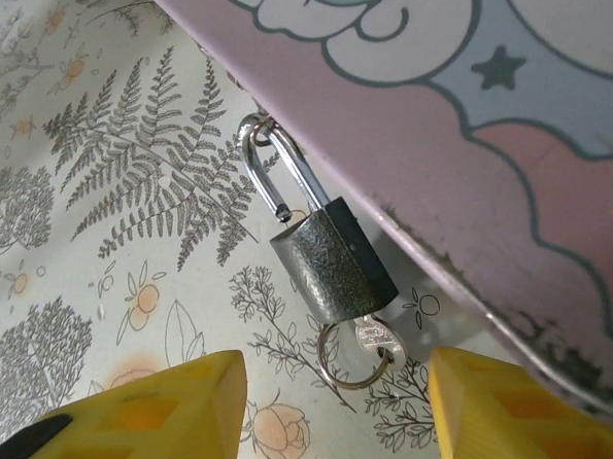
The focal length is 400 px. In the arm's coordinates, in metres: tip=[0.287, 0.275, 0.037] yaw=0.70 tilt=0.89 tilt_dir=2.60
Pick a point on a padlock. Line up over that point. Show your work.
Padlock: at (335, 268)
Where the gripper would land: (368, 370)
Error right in the picture ~ 0.002 m
Error up in the picture ~ 0.024 m
Picture right, in the arm's axes = (cos(yaw), sin(yaw)) = (cos(0.70), sin(0.70)) = (0.765, 0.644)
Picture up, in the arm's axes = (-sin(yaw), cos(yaw)) = (-0.644, 0.765)
Move = error right * picture right + error up * picture up = 0.002 * (0.765, 0.644) + 0.024 * (-0.644, 0.765) = (-0.014, 0.020) m
Target = tip + move = (0.287, 0.275) + (-0.014, 0.020) = (0.273, 0.295) m
Distance to move = sqrt((-0.014)**2 + 0.020**2) = 0.024 m
Already lined up (within 0.02 m)? 0.024 >= 0.02, so no
